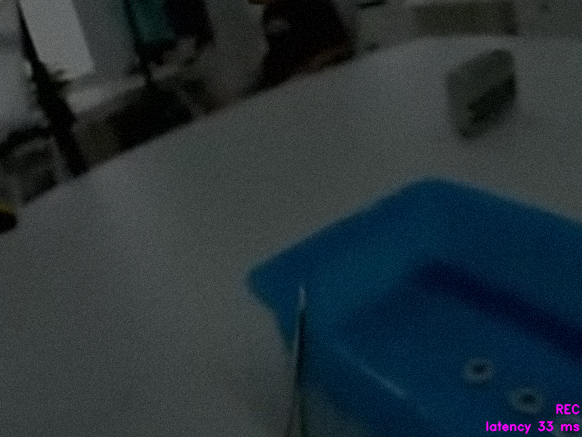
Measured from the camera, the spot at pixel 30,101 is 27.8 inches away.
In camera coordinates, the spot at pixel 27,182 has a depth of 76.9 inches.
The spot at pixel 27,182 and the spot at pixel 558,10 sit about 108.9 inches from each other.
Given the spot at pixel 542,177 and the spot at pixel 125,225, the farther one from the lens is the spot at pixel 125,225.
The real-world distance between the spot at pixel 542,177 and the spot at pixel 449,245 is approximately 6.0 inches.
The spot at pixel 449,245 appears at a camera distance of 10.1 inches.
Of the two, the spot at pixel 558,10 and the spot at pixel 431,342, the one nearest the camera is the spot at pixel 431,342.
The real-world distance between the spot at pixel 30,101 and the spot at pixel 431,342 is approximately 29.4 inches.
